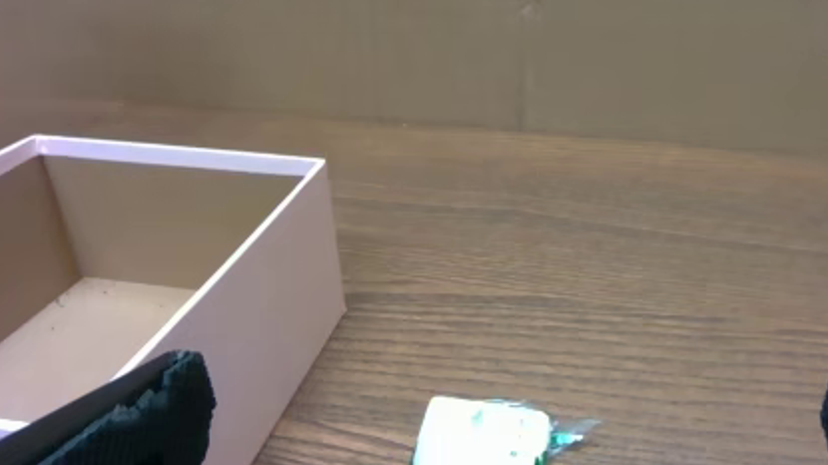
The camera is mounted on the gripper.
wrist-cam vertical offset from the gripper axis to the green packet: 160 mm down
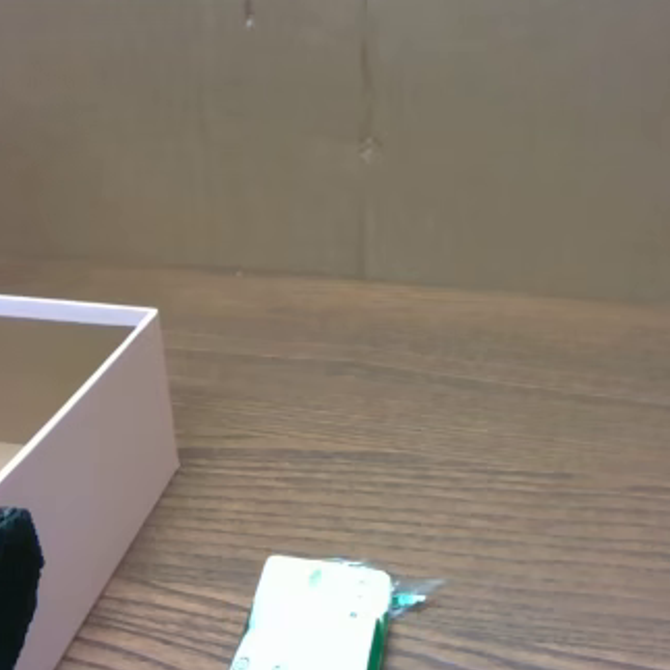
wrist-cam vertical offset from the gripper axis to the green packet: 160 mm down
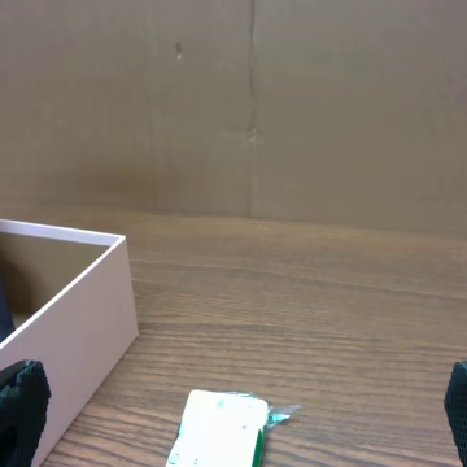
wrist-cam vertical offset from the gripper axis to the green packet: 159 mm down
